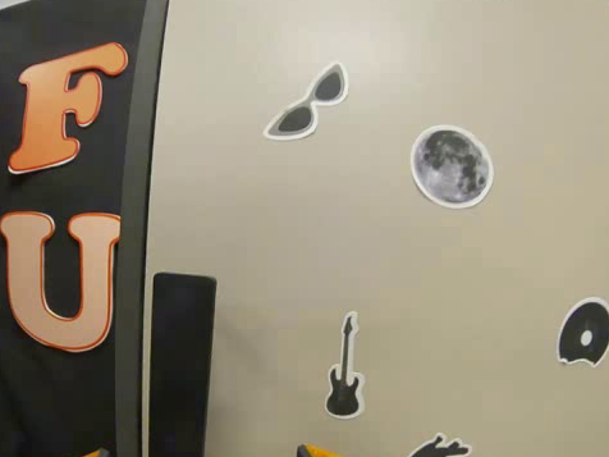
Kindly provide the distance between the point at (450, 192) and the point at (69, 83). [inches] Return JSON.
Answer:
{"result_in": 29.9}
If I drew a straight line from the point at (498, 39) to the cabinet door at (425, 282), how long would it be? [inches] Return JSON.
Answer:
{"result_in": 7.6}
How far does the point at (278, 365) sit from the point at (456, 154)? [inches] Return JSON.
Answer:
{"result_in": 6.5}
